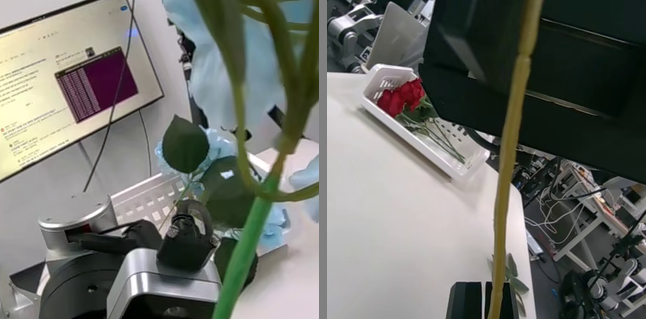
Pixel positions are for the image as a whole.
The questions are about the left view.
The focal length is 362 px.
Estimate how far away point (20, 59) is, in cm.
171.4
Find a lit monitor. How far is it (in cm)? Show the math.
Location: (41, 86)
Opposite edges: (19, 23), (61, 149)
Apparent size = √((61 - 19)² + (149 - 23)²) = 133 px
True size ≈ 63.4 cm
Distance from the camera = focal length × true size / apparent size = 362 × 63.4 / 133 = 172.6 cm
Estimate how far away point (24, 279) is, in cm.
243.1
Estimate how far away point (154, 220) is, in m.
0.795
